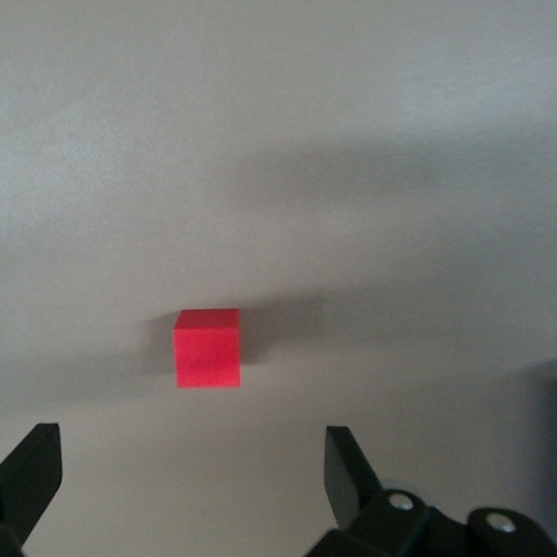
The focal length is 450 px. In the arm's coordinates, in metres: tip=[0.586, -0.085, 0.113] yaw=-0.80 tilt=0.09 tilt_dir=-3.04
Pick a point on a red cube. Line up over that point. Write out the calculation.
Red cube: at (205, 333)
Where the gripper would land: (207, 382)
Error right in the picture ≈ 0.000 m
Error up in the picture ≈ 0.027 m
Picture right, in the arm's axes = (cos(yaw), sin(yaw)) = (cos(-0.80), sin(-0.80)) = (0.697, -0.717)
Picture up, in the arm's axes = (-sin(yaw), cos(yaw)) = (0.717, 0.697)
Move = error right × picture right + error up × picture up = 0.000 × (0.697, -0.717) + 0.027 × (0.717, 0.697) = (0.019, 0.019) m
Target = tip + move = (0.586, -0.085) + (0.019, 0.019) = (0.605, -0.066) m
Length of the move = √(0.019² + 0.019²) = 0.027 m
Lined up before moving (within 0.02 m)? 0.027 ≥ 0.02, so no
